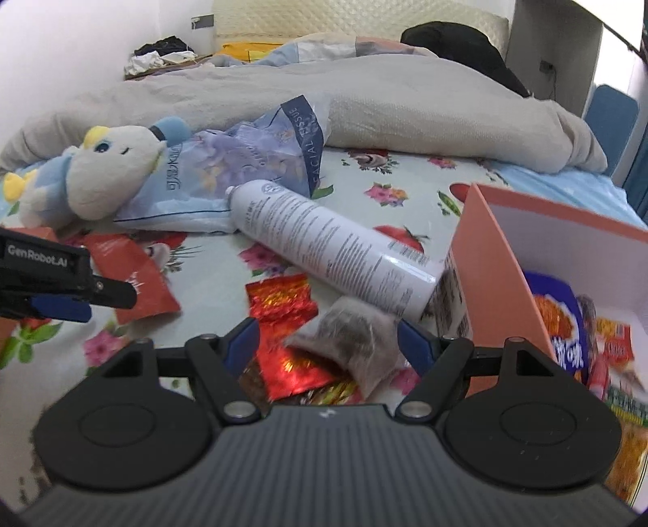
* **the point at (377,283) depth value:** 219 mm
* **depth to the point at (523,353):** 73 mm
* **the point at (547,179) depth value:** 474 mm
* **the point at (488,265) depth from viewpoint:** 158 mm
